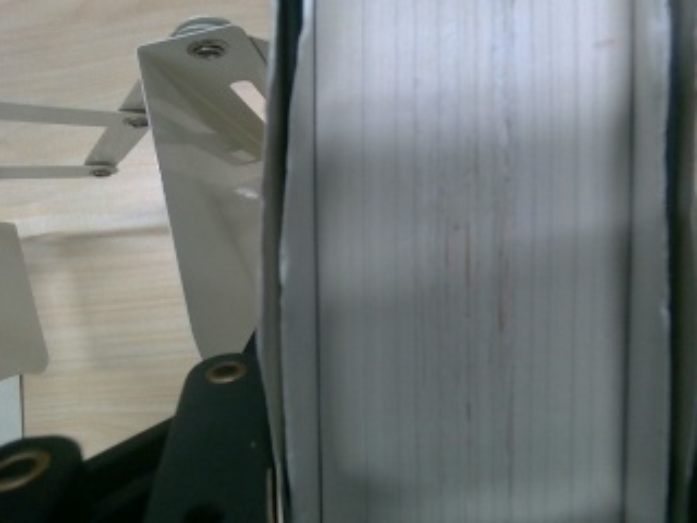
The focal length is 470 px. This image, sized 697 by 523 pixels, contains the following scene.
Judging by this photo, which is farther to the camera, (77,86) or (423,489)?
(77,86)

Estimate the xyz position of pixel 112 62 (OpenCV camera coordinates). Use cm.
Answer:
(-13.0, -11.0, 27.0)

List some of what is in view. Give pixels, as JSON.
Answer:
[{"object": "plate", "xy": [203, 195]}]

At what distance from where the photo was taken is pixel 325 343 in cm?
6.3

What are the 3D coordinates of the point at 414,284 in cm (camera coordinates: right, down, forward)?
(0.9, 0.3, 6.1)

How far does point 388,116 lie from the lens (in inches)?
2.38

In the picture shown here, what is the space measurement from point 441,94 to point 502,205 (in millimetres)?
16

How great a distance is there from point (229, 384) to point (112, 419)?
23.0 cm

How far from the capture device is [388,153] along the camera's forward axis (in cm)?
6.1

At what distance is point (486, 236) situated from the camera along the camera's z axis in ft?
0.194

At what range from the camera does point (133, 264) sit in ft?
0.881

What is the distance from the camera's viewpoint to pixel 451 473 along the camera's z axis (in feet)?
0.201

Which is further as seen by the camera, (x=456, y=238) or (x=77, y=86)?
(x=77, y=86)

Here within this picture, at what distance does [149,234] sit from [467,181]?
244 mm

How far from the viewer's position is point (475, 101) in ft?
0.193

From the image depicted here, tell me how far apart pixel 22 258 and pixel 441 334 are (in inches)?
10.34

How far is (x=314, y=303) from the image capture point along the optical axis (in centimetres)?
6.3

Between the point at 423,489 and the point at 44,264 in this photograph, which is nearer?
the point at 423,489
